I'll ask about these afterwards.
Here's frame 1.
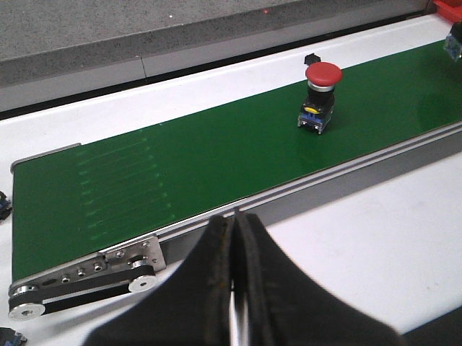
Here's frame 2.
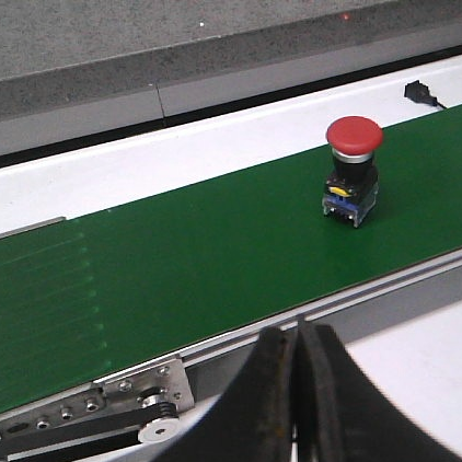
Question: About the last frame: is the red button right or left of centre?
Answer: right

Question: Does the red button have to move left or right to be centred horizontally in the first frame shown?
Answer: left

